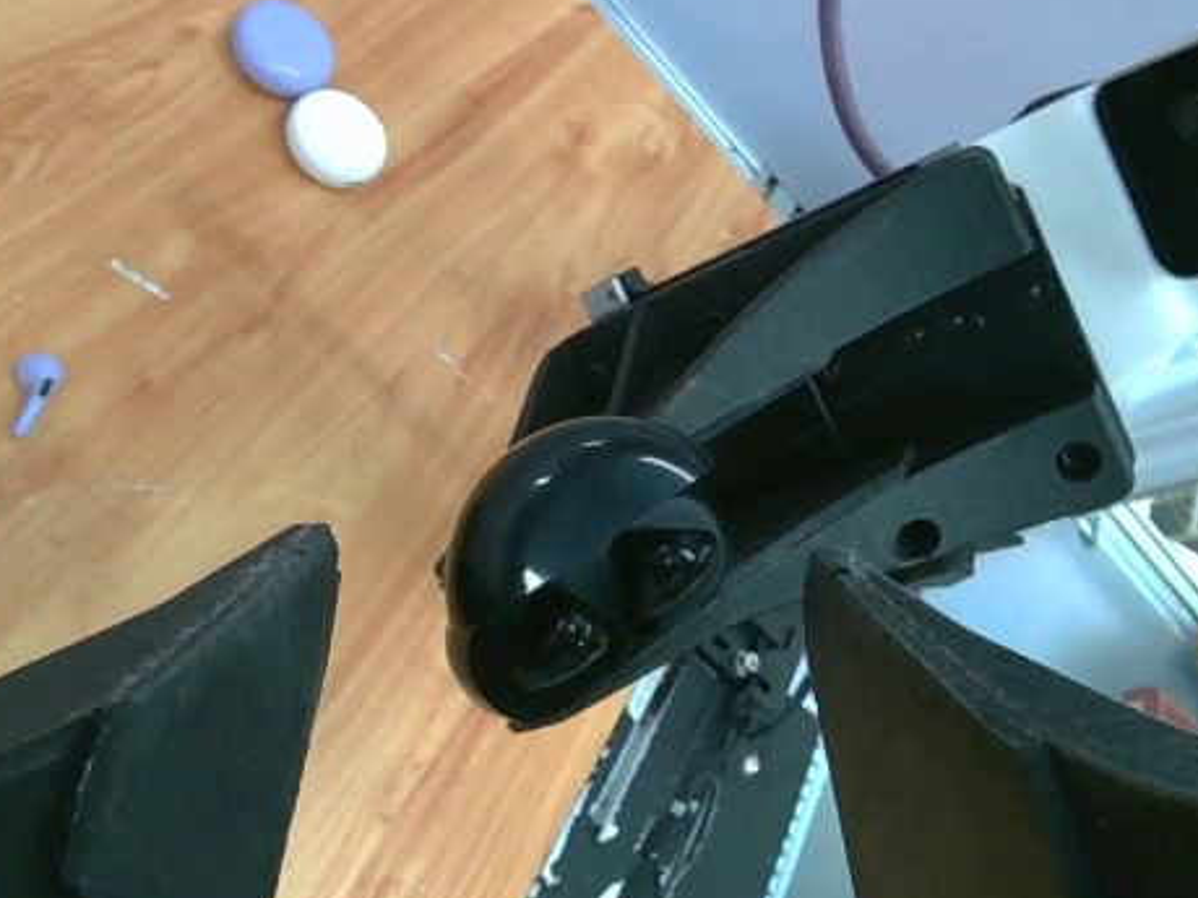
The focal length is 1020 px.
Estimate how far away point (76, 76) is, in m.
0.435
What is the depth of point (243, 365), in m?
0.436
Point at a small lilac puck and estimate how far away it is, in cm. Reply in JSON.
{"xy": [279, 45], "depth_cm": 48.1}
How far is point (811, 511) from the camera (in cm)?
19.0
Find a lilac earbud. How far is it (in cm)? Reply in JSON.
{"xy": [37, 370], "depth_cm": 37.8}
